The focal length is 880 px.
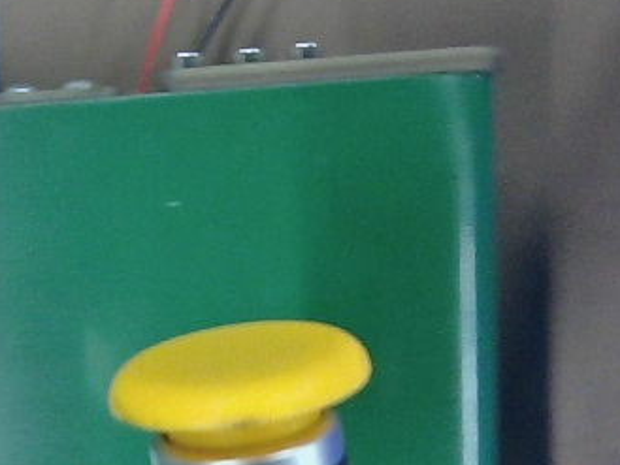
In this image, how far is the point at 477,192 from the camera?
8.64 inches

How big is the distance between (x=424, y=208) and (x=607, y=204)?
4.01 inches

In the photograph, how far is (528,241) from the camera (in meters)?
0.292

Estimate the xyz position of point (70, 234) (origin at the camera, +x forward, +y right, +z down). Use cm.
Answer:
(20.8, -5.8, 0.0)

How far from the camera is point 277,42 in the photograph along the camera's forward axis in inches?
10.99

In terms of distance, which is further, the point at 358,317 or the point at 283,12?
the point at 283,12

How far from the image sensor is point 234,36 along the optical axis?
277mm

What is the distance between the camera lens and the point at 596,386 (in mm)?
298

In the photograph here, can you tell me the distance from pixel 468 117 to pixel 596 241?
10.0cm

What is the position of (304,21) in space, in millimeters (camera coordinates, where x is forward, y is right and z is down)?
(280, -2, -65)

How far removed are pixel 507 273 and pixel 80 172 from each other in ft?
0.485

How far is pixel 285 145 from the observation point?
0.698ft

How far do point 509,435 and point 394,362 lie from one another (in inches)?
3.73

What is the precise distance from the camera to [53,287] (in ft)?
0.685

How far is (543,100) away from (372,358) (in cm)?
11.6

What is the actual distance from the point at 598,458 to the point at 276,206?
0.158 meters

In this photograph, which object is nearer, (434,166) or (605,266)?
(434,166)

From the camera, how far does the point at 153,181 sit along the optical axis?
210 millimetres

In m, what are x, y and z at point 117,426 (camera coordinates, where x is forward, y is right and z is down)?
(0.213, -0.048, 0.048)

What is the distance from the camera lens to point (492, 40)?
287 mm

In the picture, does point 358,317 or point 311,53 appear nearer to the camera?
point 358,317
